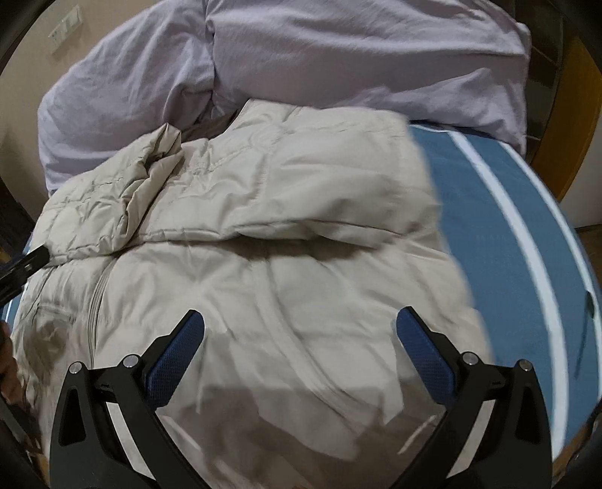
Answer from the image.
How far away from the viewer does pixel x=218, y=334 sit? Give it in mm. Pixel x=218, y=334 sits about 108 mm away.
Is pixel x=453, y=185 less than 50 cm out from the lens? yes
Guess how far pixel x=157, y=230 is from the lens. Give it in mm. Somewhere near 147 mm.
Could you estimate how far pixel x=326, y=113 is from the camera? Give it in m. The depth is 0.187 m.
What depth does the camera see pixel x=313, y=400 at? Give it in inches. Roughly 3.4 in from the viewpoint.
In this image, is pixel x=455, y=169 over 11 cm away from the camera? yes
